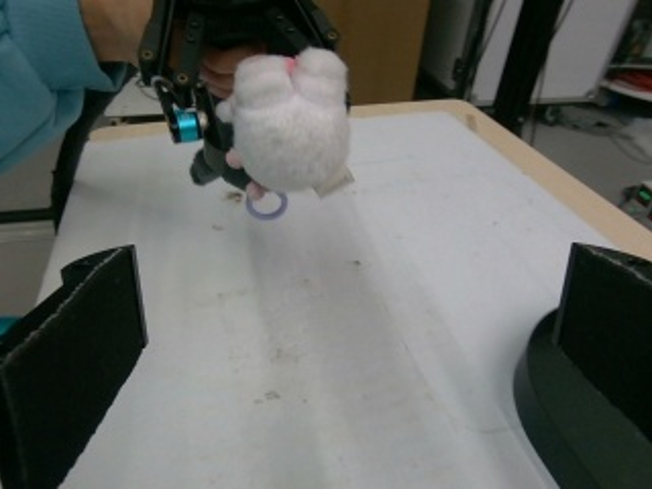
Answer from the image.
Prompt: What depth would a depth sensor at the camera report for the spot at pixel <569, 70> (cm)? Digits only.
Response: 228.7

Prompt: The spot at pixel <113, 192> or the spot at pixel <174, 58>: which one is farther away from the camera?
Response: spot at pixel <113, 192>

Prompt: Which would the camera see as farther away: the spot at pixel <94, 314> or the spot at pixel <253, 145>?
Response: spot at pixel <253, 145>

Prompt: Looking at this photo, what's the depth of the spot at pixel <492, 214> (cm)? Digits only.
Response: 46.0

